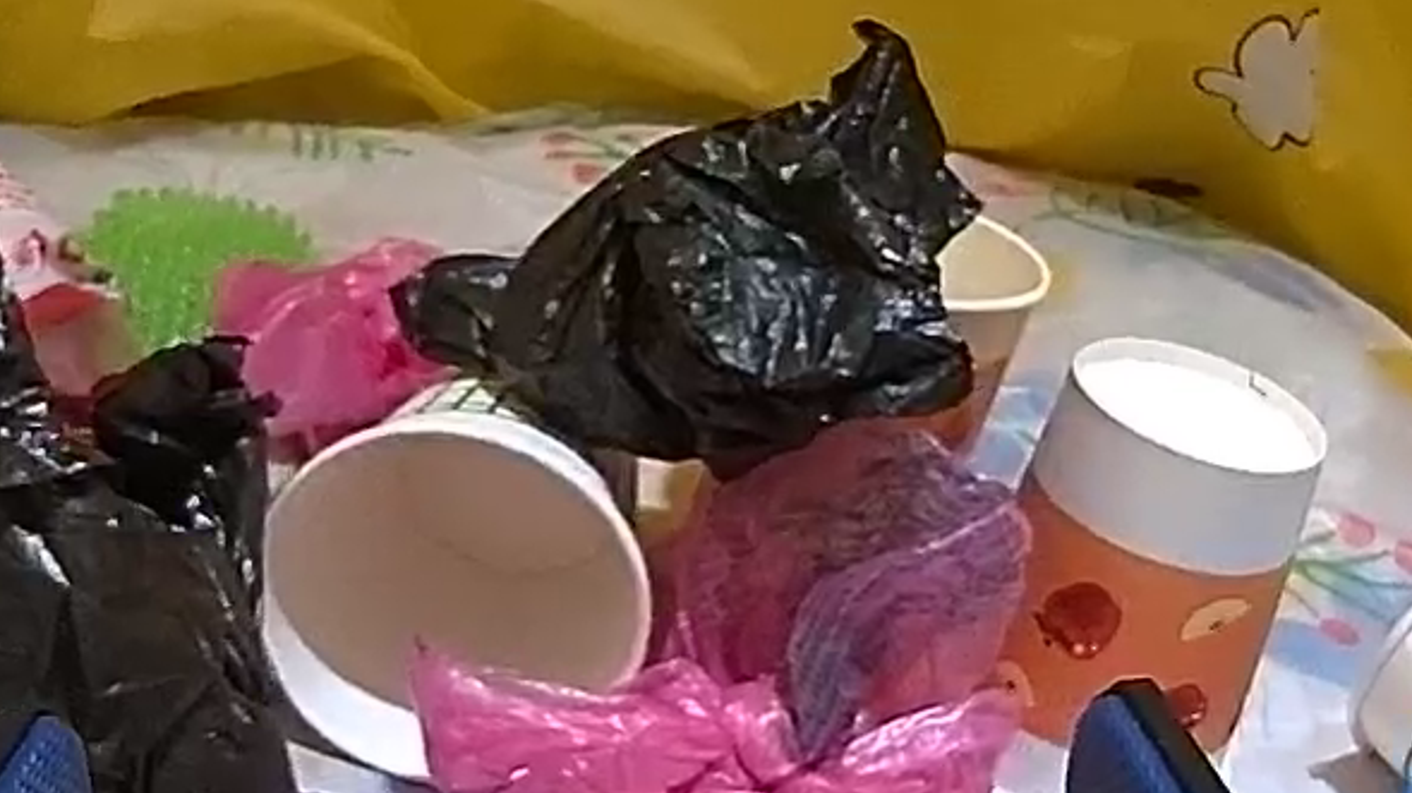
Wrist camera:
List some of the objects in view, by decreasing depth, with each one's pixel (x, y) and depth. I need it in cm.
1. green spiky object: [164, 252], 37.3 cm
2. paper cup: [993, 281], 31.1 cm
3. pink plastic bag: [327, 348], 29.1 cm
4. paper cup: [459, 528], 24.3 cm
5. black plastic bag: [729, 295], 22.3 cm
6. pink plastic bag: [864, 573], 22.1 cm

